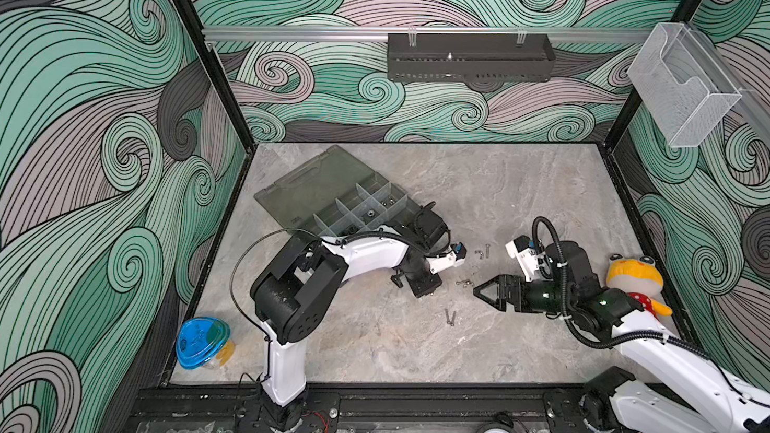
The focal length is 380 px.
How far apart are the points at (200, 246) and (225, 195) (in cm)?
18.1
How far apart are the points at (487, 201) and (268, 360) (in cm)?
70.9
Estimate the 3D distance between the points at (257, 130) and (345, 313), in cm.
68.3
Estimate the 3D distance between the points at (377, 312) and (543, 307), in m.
0.38
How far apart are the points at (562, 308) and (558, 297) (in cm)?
4.8
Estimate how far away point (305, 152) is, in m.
1.22
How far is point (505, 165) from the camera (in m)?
1.19
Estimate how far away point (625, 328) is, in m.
0.55
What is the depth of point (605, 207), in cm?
108.0
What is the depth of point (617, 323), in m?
0.56
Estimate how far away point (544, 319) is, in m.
0.87
